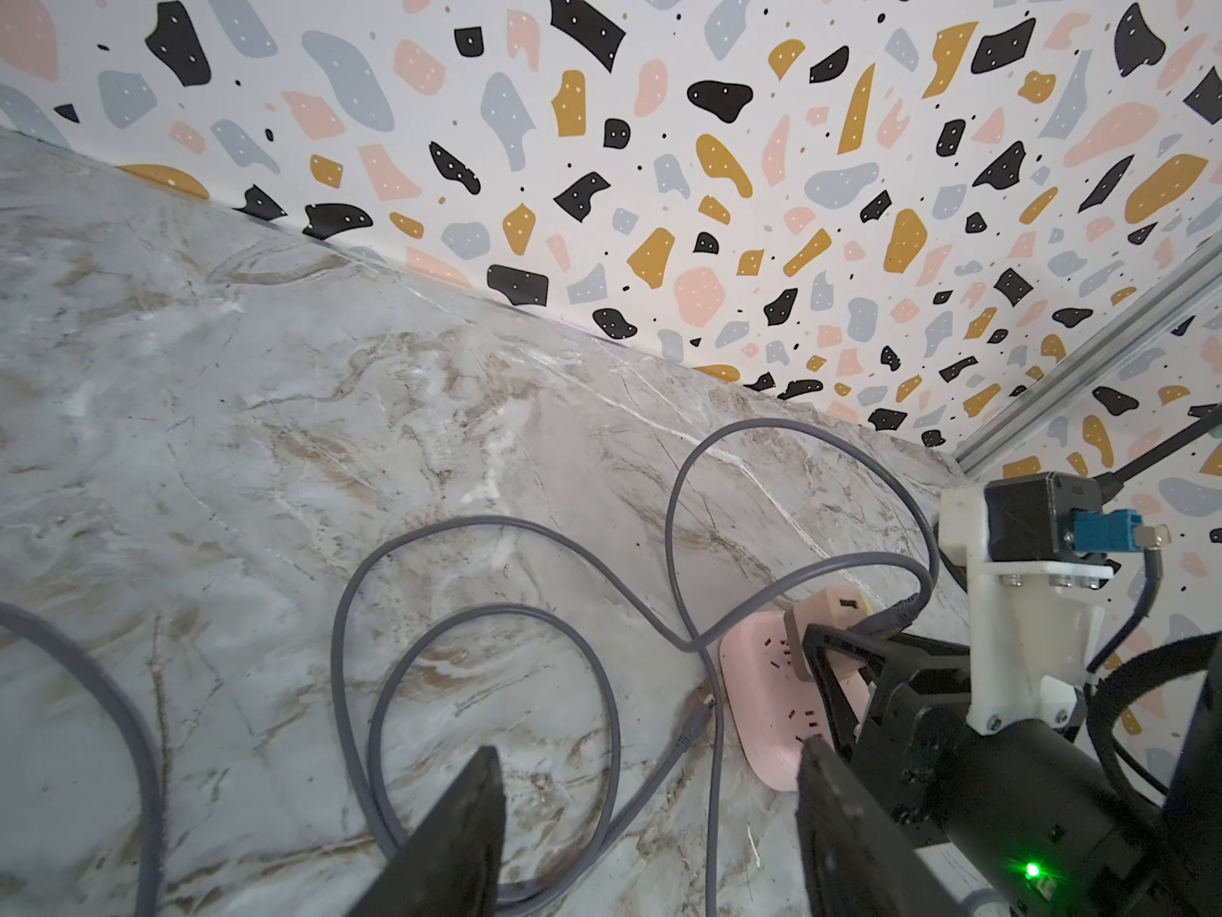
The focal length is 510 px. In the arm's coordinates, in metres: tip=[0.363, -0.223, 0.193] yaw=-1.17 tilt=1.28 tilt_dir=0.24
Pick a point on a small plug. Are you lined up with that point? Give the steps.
Small plug: at (690, 735)
Where the gripper would land, going straight down: (447, 904)
Error right in the picture: about 0.118 m
Error up in the picture: about 0.078 m
Picture right, in the arm's axes = (cos(yaw), sin(yaw)) = (cos(-1.17), sin(-1.17)) = (0.390, -0.921)
Picture up, in the arm's axes = (-sin(yaw), cos(yaw)) = (0.921, 0.390)
Move = error right * picture right + error up * picture up = 0.118 * (0.390, -0.921) + 0.078 * (0.921, 0.390) = (0.118, -0.078) m
Target = tip + move = (0.363, -0.223) + (0.118, -0.078) = (0.481, -0.301) m
Length of the move = sqrt(0.118^2 + (-0.078)^2) = 0.141 m
Lined up (within 0.02 m)? 0.141 >= 0.02, so no
